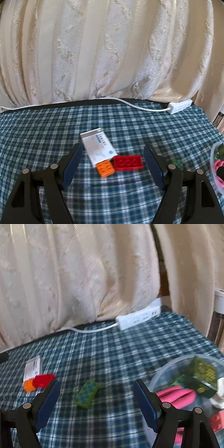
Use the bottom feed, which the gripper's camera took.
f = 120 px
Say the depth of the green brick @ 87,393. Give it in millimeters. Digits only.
215
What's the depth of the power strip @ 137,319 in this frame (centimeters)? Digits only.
42.5
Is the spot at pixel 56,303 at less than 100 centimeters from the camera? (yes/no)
Yes.
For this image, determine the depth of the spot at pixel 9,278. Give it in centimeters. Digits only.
32.6
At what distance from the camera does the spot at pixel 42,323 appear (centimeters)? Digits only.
48.3
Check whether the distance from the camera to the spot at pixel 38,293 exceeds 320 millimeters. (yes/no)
Yes.
